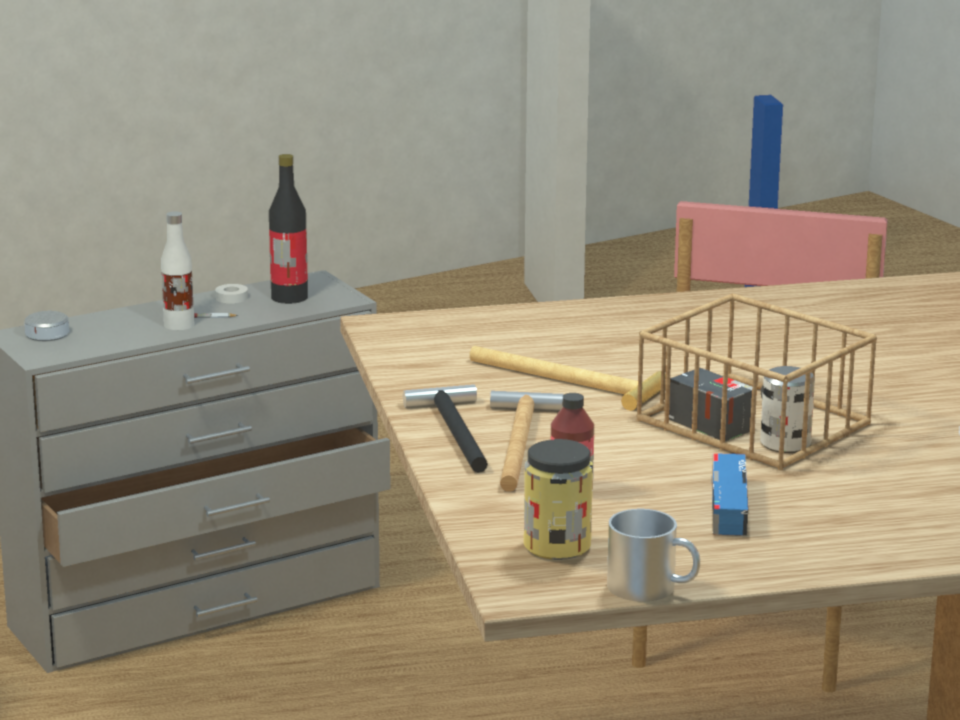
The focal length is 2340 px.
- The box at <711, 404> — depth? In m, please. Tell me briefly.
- Roughly 3.44 meters.
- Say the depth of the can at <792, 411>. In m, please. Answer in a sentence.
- It's 3.37 meters away.
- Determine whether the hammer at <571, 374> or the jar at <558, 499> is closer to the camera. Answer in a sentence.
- It's the jar.
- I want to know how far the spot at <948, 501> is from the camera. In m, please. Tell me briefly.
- 3.25 meters or so.
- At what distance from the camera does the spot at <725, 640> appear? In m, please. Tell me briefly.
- Maybe 4.79 meters.
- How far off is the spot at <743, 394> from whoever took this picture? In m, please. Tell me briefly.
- Roughly 3.44 meters.
